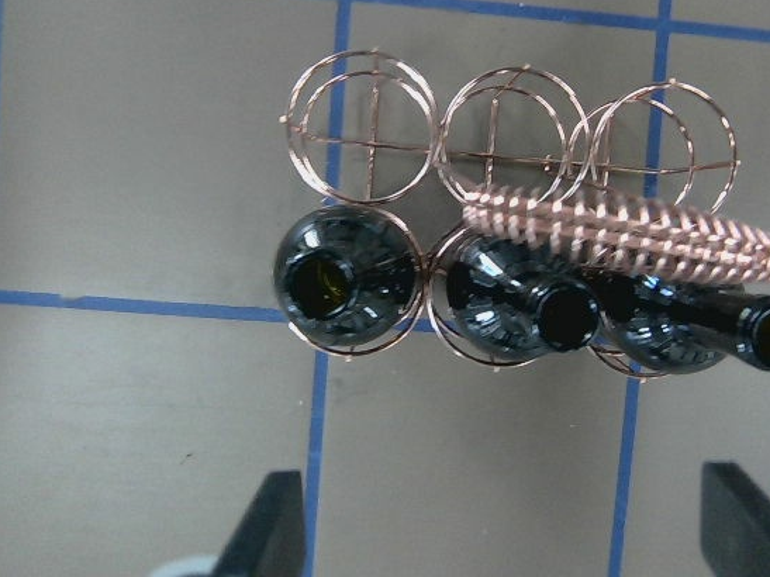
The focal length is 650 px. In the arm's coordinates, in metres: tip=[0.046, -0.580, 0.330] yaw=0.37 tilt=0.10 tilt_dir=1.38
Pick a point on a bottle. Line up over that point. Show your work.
Bottle: pixel (348, 266)
Where the gripper would land: (443, 314)
Error right in the picture: about -0.043 m
Error up in the picture: about 0.049 m
Picture right, in the arm's axes = (cos(yaw), sin(yaw)) = (cos(0.37), sin(0.37)) = (0.932, 0.362)
Picture up, in the arm's axes = (-sin(yaw), cos(yaw)) = (-0.362, 0.932)
Move = error right * picture right + error up * picture up = -0.043 * (0.932, 0.362) + 0.049 * (-0.362, 0.932) = (-0.058, 0.030) m
New position = tip + move = (0.046, -0.580) + (-0.058, 0.030) = (-0.012, -0.550) m
Distance to move = sqrt((-0.058)^2 + 0.030^2) = 0.065 m
Lined up to begin with (within 0.02 m)? 0.065 >= 0.02, so no
